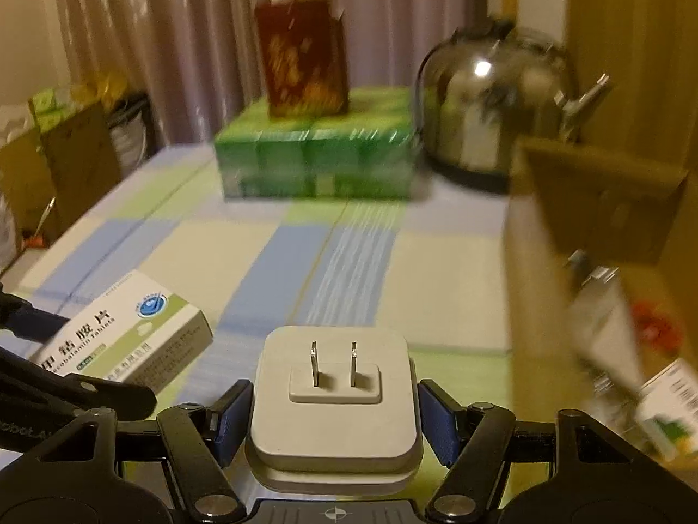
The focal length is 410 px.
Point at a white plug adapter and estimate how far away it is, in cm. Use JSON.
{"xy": [331, 428], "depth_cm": 11.0}
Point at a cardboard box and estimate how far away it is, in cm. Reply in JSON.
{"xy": [138, 335], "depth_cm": 19.8}
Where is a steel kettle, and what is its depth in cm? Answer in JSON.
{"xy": [494, 83], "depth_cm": 46.1}
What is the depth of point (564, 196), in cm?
36.1
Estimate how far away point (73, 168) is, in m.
1.070
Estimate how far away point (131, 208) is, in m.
0.574
